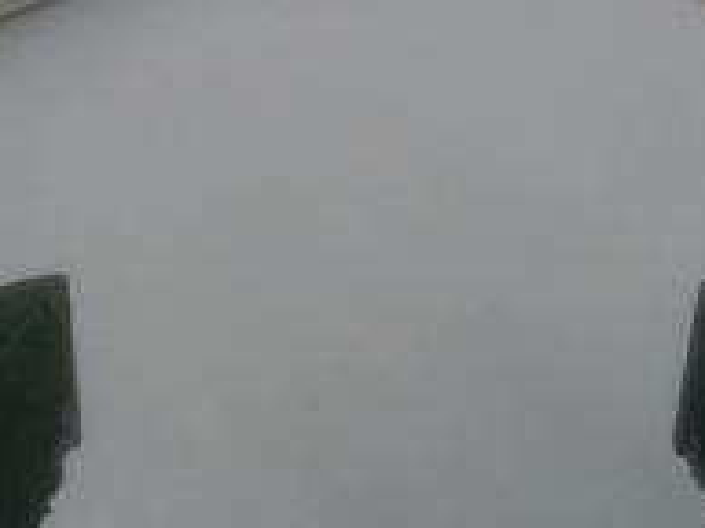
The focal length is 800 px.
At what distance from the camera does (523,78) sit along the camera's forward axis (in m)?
0.326

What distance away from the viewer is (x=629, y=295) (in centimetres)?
25.0

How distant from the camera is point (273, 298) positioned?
0.814ft

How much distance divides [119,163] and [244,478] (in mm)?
135

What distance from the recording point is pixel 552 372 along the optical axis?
23.1 cm

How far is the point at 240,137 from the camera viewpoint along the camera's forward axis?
299 mm

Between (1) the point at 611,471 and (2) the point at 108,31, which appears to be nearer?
(1) the point at 611,471

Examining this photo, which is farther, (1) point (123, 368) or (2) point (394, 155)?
(2) point (394, 155)

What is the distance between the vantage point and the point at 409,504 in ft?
0.669

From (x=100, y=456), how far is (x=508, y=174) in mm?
167

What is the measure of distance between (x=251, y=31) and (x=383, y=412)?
0.651 feet

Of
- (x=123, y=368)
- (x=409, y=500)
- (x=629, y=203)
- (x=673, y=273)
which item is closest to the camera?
(x=409, y=500)

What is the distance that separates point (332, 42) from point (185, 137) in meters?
0.085

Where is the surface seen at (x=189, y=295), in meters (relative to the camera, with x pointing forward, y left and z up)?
(0.248, 0.052, -0.010)

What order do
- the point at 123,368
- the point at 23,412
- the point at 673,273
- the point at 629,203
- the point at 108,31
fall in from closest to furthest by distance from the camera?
the point at 23,412 → the point at 123,368 → the point at 673,273 → the point at 629,203 → the point at 108,31

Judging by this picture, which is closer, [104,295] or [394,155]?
[104,295]

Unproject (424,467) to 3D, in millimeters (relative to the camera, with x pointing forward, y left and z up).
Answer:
(211, -18, -53)

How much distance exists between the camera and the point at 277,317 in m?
0.243

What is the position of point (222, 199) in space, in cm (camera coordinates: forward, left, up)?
(27.7, 4.6, 2.2)

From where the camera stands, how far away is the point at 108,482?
0.205 metres

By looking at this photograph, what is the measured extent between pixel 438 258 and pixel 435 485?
0.261 ft

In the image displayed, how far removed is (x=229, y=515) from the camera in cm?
20.1

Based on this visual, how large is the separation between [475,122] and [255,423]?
151mm
